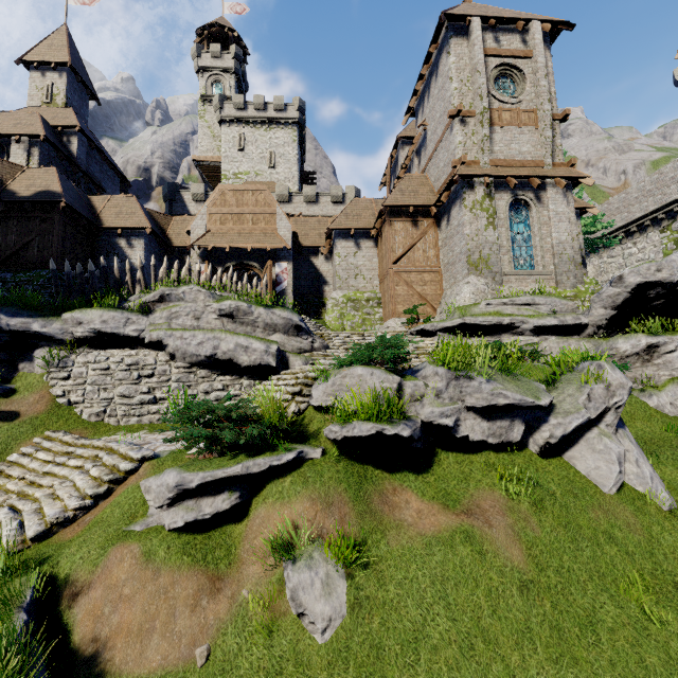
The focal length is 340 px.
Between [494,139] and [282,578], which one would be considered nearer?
[282,578]

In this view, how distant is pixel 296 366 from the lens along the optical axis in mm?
13508

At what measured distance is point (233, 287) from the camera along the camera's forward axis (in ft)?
55.2

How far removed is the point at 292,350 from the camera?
14.2 m

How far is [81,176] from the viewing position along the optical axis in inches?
986

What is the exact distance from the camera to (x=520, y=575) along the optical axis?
5.72 meters

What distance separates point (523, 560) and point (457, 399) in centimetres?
314

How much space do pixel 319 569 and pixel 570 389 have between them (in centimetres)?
696

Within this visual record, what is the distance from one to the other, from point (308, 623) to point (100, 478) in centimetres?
545

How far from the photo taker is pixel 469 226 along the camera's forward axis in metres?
16.9

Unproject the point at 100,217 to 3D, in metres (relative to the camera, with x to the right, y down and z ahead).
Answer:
(-15.04, -7.64, 21.34)

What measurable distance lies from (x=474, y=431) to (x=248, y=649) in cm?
574

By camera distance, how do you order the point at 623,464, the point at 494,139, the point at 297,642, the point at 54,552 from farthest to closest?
1. the point at 494,139
2. the point at 623,464
3. the point at 54,552
4. the point at 297,642

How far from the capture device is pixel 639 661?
4828 mm

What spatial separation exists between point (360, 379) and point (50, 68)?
40.3m

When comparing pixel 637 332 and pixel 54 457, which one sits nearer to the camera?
pixel 54 457

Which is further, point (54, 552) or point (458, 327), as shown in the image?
point (458, 327)

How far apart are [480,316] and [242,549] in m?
12.7

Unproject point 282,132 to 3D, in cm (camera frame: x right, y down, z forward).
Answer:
(-745, -2709, 4456)

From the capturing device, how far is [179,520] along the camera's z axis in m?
5.93

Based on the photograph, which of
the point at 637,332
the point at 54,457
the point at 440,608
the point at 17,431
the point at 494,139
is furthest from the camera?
the point at 494,139

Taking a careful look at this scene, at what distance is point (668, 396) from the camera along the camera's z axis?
1089 centimetres

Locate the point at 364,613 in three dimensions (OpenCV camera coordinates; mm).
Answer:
(402, 4254, 5246)
